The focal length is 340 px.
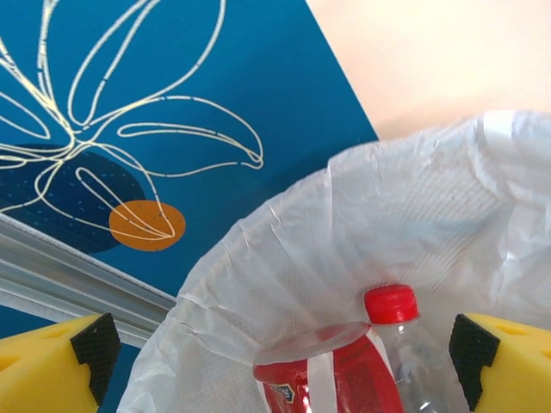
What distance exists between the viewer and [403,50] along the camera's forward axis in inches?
8.14

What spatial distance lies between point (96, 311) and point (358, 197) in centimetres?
25.3

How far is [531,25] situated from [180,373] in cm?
29.0

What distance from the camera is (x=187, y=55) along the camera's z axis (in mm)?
188

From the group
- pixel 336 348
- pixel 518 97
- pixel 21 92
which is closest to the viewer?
pixel 336 348

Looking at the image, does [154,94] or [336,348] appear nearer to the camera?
[336,348]

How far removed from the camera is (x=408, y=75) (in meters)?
0.219

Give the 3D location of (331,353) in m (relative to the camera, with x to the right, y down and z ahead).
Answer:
(0.026, 0.069, 0.158)

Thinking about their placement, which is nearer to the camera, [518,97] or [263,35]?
[263,35]

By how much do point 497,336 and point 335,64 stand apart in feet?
0.574

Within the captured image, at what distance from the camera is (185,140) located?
225 millimetres

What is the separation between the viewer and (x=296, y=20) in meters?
0.184

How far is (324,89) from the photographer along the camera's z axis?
0.216 m

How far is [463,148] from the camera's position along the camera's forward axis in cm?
13.2

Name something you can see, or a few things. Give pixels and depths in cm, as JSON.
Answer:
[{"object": "red-labelled bottle", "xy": [344, 379], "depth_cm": 15.3}, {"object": "white bag liner", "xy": [259, 249], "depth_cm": 17.2}]

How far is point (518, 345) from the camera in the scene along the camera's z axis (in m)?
0.071

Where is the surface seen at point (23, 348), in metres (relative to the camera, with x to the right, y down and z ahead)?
(-0.054, 0.031, 0.072)

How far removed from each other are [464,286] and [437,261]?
0.024m
